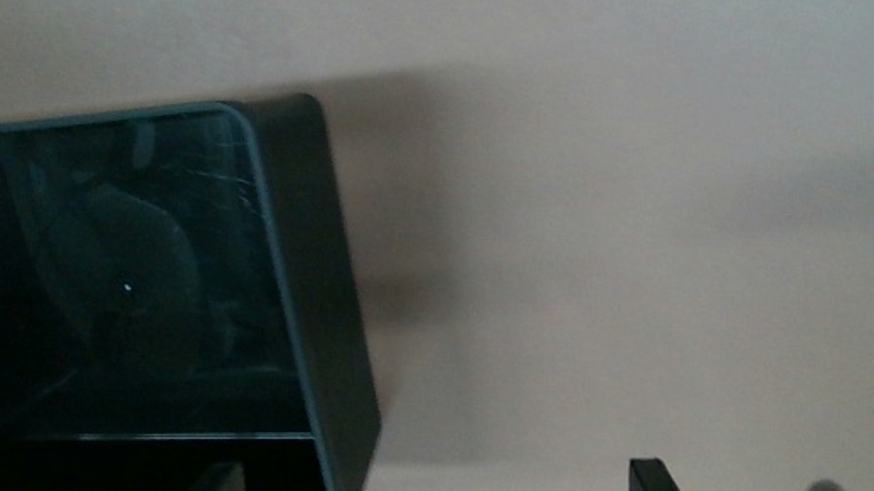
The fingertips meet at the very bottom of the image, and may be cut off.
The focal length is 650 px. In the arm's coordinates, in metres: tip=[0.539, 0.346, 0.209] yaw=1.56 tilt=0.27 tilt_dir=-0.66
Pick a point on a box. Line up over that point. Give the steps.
Box: at (142, 316)
Going straight down, the gripper lands at: (519, 223)
Offset right in the image ~ -0.227 m
Offset up in the image ~ -0.063 m
Image right, in the arm's axes = (cos(yaw), sin(yaw)) = (cos(1.56), sin(1.56)) = (0.011, 1.000)
Image up, in the arm's axes = (-sin(yaw), cos(yaw)) = (-1.000, 0.011)
Move = offset right * image right + offset up * image up = -0.227 * (0.011, 1.000) + (-0.063) * (-1.000, 0.011) = (0.061, -0.228) m
New position = tip + move = (0.539, 0.346) + (0.061, -0.228) = (0.600, 0.118) m
Distance to move = sqrt(0.061**2 + (-0.228)**2) = 0.236 m
Lined up before the move (within 0.02 m)? 0.236 >= 0.02, so no
